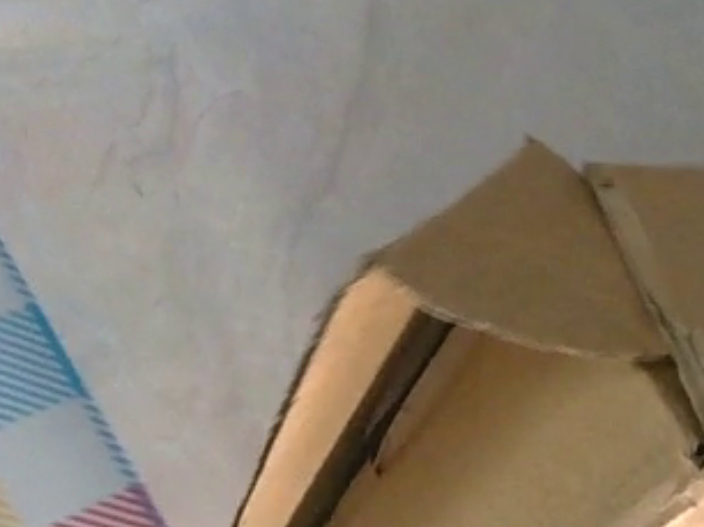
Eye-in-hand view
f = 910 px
Is pixel (240, 415) less than 100cm out from the lens? Yes or no?
Yes
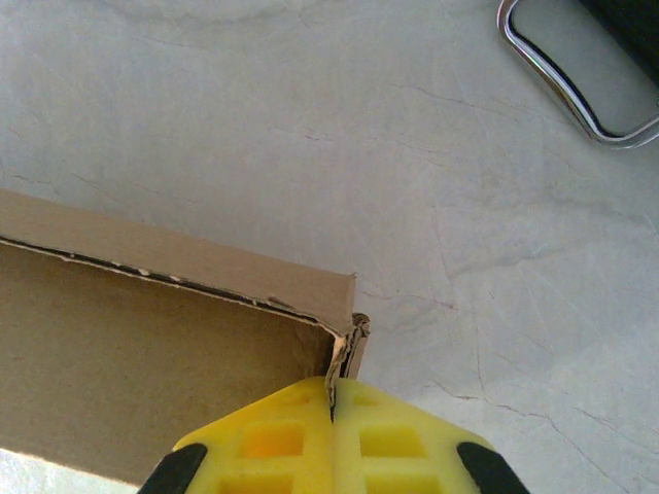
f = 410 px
Is pixel (237, 192) less than 36cm out from the lens? Yes or no?
Yes
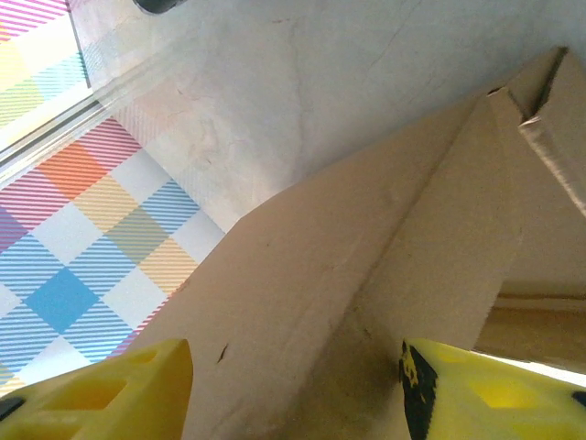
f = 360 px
Is pixel (238, 146) less than 70cm out from the lens? Yes or no?
Yes
